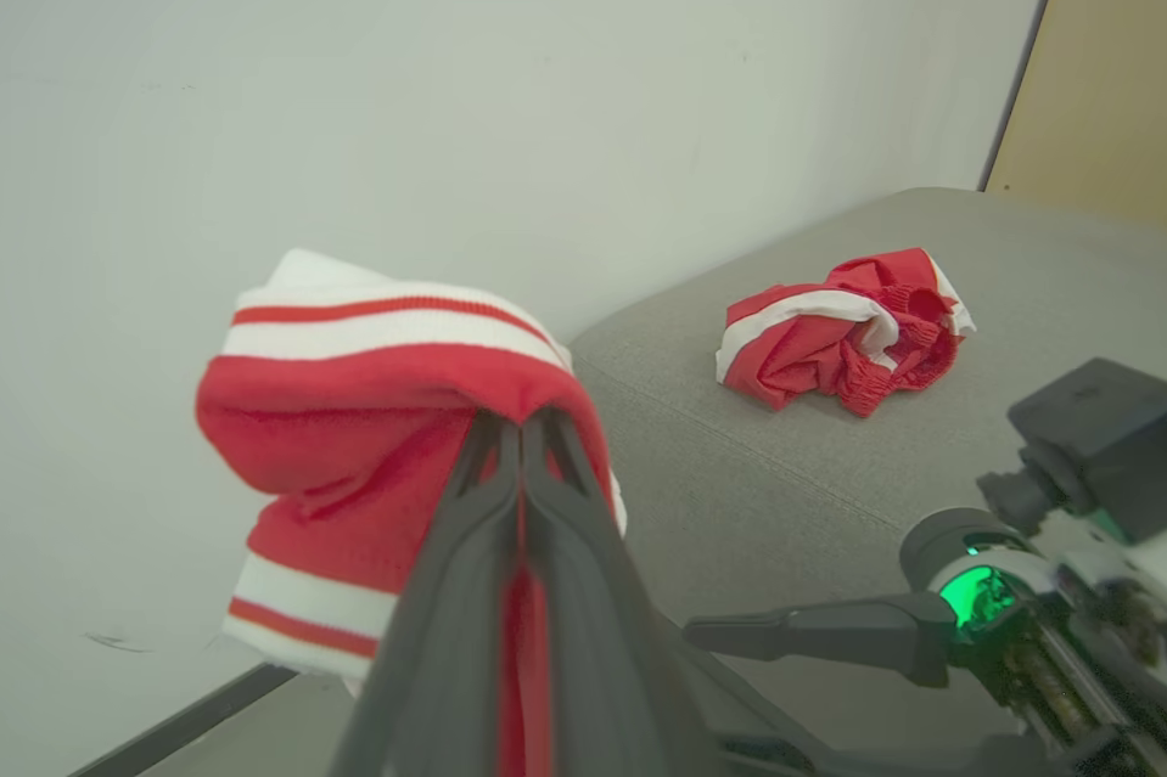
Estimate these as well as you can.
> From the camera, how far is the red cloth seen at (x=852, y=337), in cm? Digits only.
47
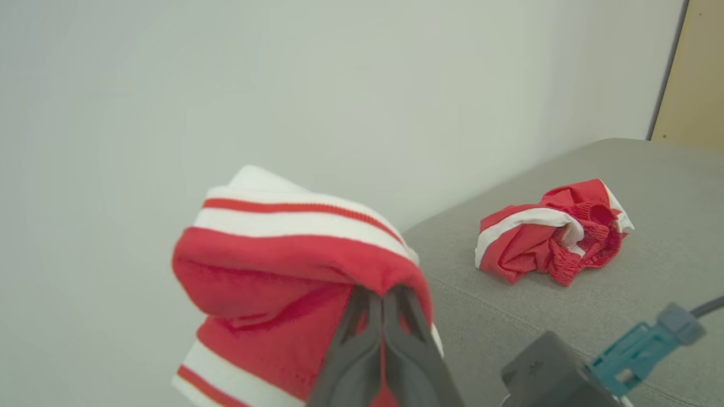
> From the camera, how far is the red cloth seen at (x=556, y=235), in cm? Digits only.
49
